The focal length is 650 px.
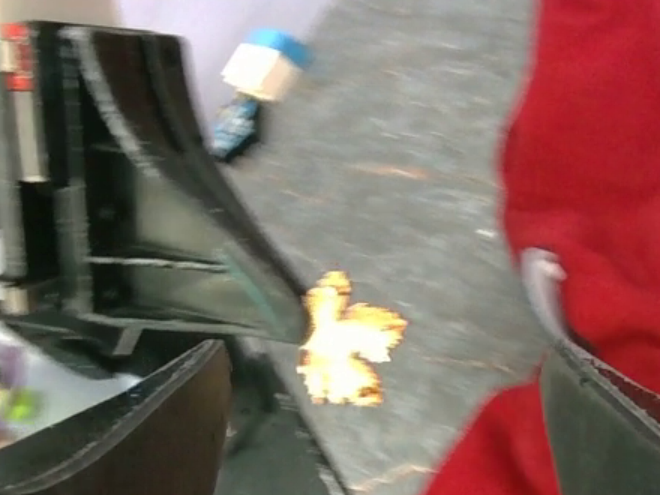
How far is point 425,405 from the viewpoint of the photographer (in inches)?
13.70

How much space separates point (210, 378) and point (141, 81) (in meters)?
0.13

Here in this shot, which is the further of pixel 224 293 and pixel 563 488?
pixel 224 293

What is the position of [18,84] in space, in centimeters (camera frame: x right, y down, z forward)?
(-9.6, -5.0, 21.3)

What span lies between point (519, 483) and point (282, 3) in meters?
0.61

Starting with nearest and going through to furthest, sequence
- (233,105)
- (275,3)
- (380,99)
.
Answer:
1. (380,99)
2. (233,105)
3. (275,3)

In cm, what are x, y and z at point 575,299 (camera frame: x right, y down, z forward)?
(7.9, 1.7, 20.1)

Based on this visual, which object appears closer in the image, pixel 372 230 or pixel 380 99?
pixel 372 230

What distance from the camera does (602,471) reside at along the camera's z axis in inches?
3.99

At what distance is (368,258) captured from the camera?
0.44 meters

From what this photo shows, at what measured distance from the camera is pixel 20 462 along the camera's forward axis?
0.08 meters

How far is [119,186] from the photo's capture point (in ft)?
0.78

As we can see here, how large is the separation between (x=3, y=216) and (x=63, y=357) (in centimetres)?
21.6

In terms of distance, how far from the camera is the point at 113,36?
0.22 meters

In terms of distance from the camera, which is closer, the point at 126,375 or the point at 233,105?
the point at 126,375

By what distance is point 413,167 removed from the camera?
451 mm

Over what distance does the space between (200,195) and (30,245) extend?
0.06m

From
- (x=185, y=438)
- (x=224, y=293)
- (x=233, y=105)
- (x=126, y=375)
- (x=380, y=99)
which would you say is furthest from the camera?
(x=233, y=105)

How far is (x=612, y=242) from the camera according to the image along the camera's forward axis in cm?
22.8

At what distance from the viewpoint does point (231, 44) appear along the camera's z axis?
71.8cm

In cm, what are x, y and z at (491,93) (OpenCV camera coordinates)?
(10.9, -10.3, 43.1)

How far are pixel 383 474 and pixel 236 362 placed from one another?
6.47 inches

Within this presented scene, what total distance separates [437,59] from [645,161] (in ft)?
0.80
